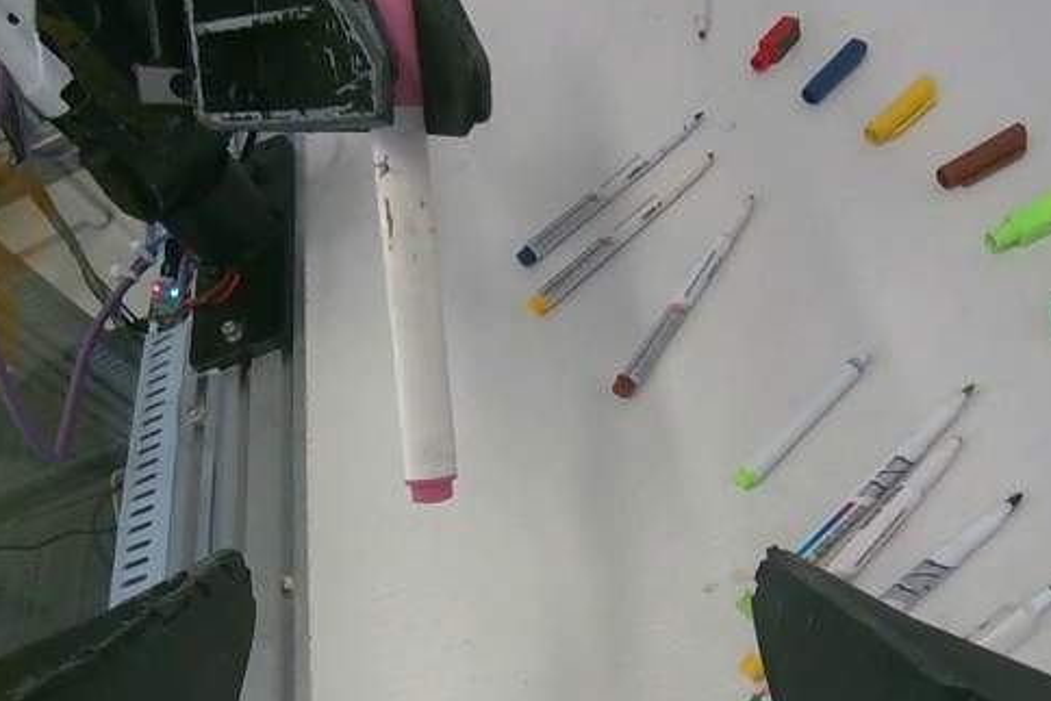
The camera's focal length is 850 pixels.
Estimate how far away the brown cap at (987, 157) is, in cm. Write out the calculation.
Physical size ≈ 4.4 cm
Edges: (940, 185), (1027, 135)
Apparent size = sqrt((1027 - 940)^2 + (185 - 135)^2) = 100 px
Distance from the camera = focal length * physical size / apparent size = 850 * 4.4 / 100 = 37.4 cm
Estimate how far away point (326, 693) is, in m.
0.388
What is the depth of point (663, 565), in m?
0.361
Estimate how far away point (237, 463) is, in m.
0.480
